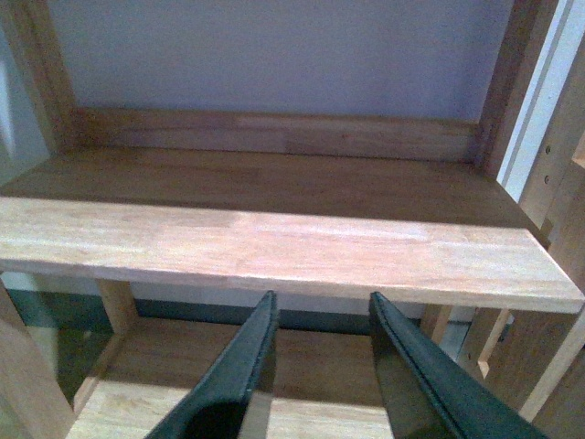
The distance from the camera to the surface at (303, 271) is 32.6 centimetres.
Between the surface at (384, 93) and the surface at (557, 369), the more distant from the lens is the surface at (384, 93).
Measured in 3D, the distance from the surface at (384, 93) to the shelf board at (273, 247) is 32.2 centimetres.
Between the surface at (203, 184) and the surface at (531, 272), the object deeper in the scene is the surface at (203, 184).
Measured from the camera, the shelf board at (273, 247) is 35.5 centimetres away.
